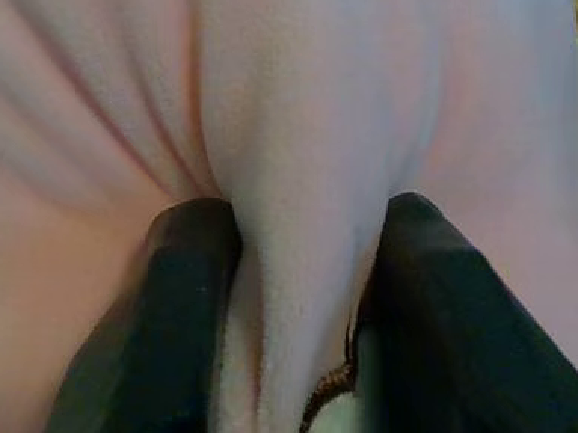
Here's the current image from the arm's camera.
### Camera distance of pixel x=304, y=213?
Depth: 74 mm.

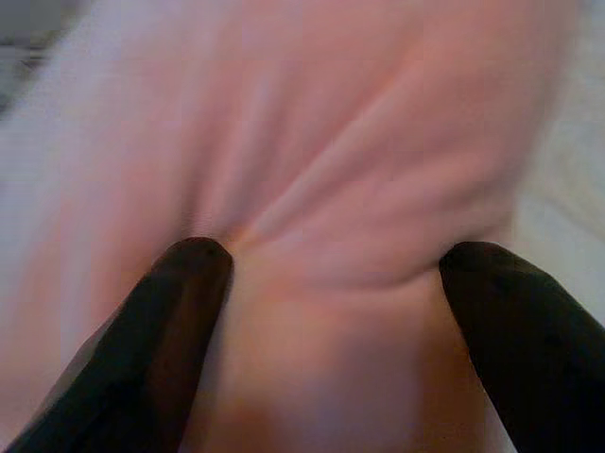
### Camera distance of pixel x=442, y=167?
Depth: 92 mm.

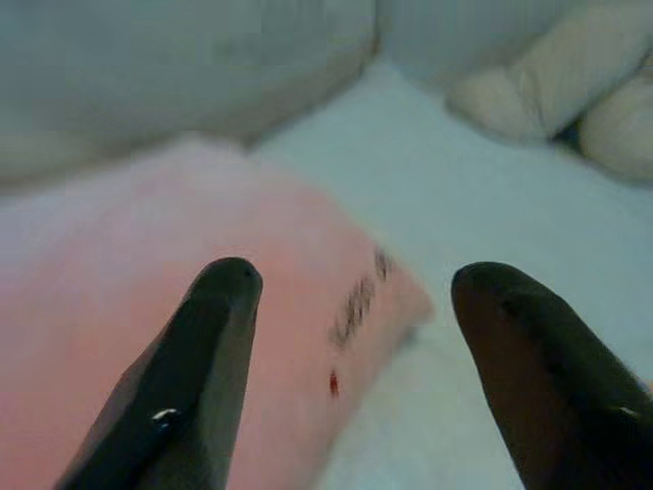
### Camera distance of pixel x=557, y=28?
Depth: 823 mm.

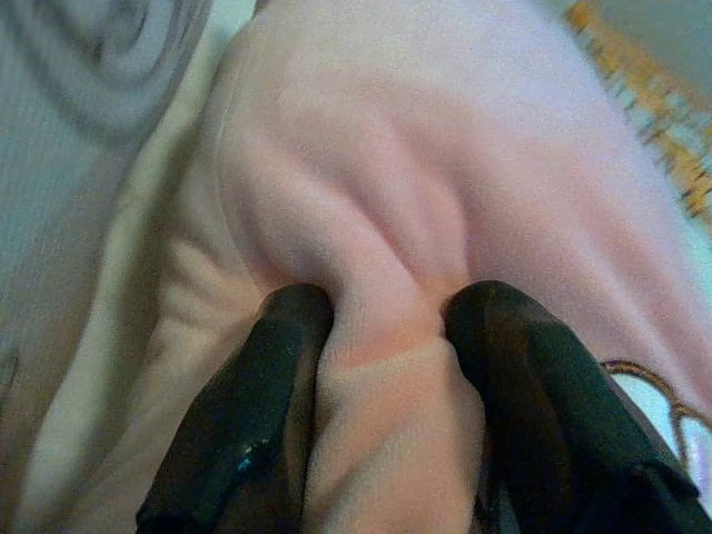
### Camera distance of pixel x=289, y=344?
Depth: 73 mm.

